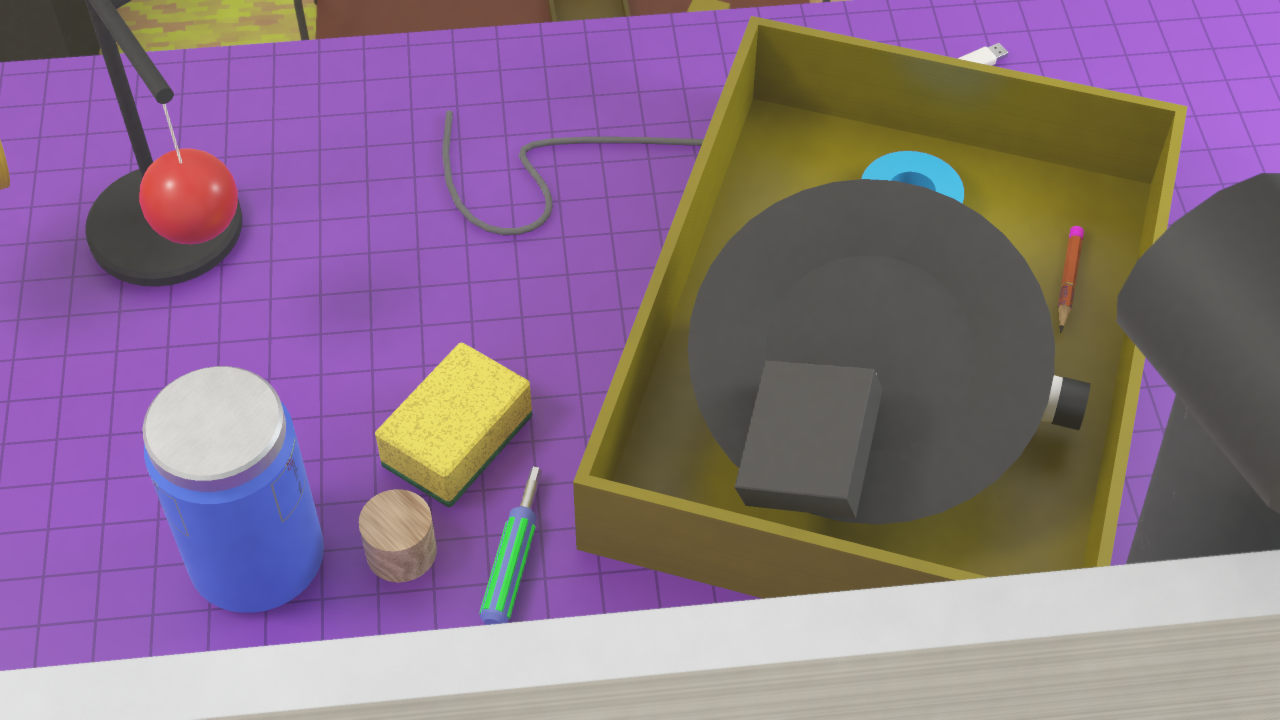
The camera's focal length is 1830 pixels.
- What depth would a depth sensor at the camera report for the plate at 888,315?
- Somewhere near 1.105 m.
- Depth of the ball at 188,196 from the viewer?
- Its depth is about 1.058 m.
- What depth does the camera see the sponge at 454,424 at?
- Approximately 1.107 m.
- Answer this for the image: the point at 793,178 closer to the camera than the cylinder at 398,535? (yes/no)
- no
